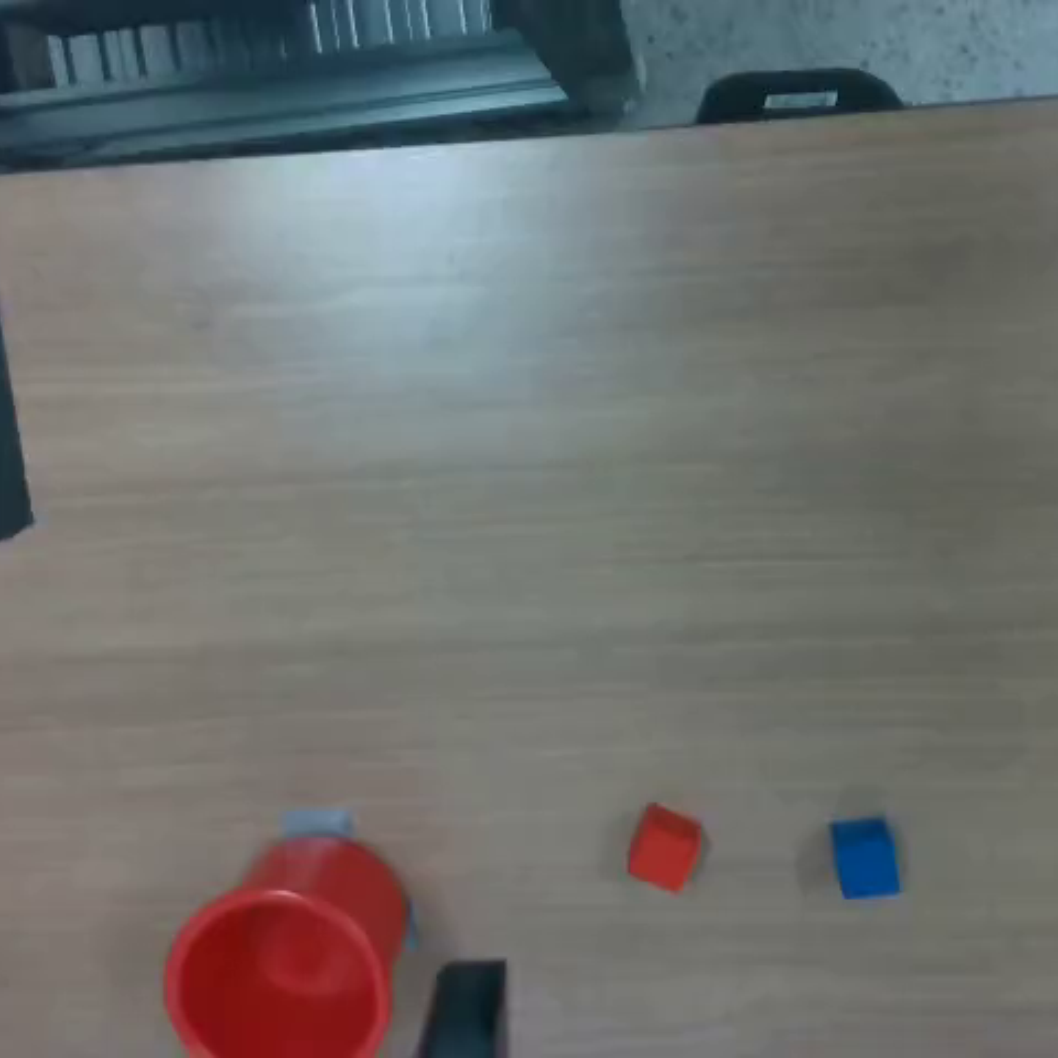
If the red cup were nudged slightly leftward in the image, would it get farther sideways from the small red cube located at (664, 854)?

Yes.

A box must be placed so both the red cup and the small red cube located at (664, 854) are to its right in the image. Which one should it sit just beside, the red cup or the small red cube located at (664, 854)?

The red cup.

